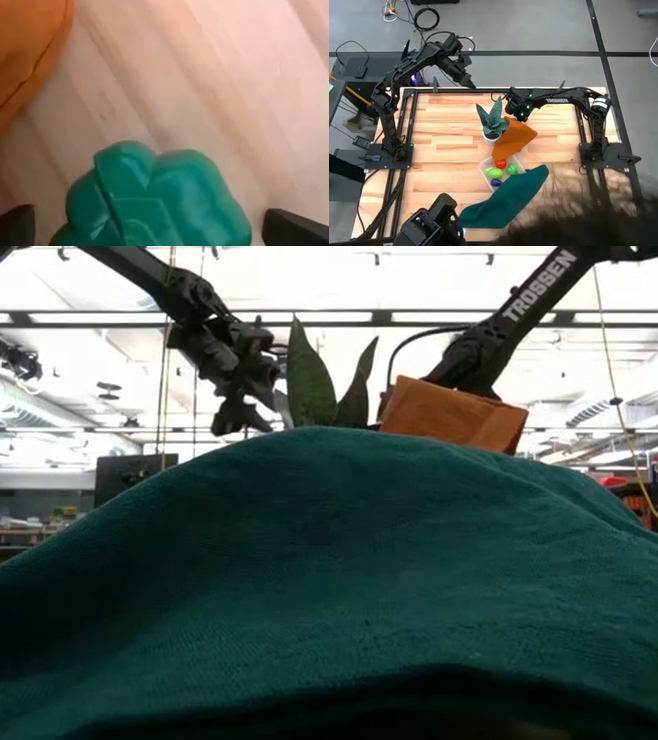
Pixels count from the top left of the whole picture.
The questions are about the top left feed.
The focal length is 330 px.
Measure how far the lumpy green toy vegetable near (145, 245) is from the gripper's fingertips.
Approximately 0.038 metres.
